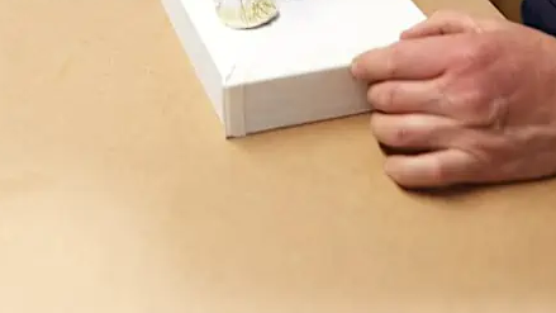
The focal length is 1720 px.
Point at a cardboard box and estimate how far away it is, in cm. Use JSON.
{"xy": [295, 41], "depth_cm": 112.1}
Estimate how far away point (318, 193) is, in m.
1.048
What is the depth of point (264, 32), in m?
1.131
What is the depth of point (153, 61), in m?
1.183
